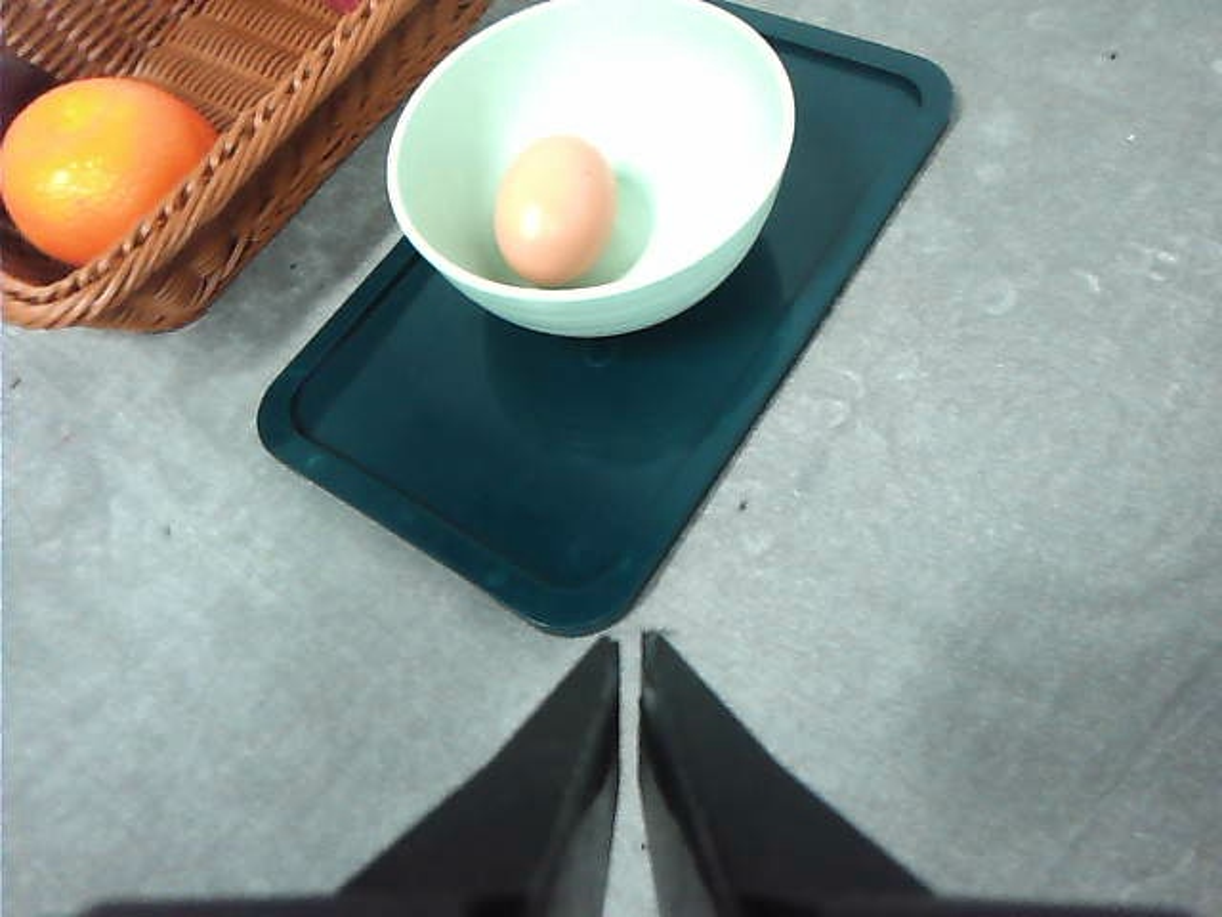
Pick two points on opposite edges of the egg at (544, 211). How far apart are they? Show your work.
Physical span ~ 4.2 cm
Endpoints: (495, 211), (615, 211)
Apparent span = 615 - 495 = 120 px
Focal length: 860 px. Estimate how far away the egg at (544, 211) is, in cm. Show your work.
Distance = focal length * physical span / apparent span = 860 * 4.2 / 120 = 30.1 cm
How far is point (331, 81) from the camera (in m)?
0.32
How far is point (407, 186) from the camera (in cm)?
28.6
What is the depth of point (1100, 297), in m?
0.30
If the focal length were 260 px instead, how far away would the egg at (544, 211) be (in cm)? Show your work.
Distance = focal length * physical span / apparent span = 260 * 4.2 / 120 = 9.1 cm
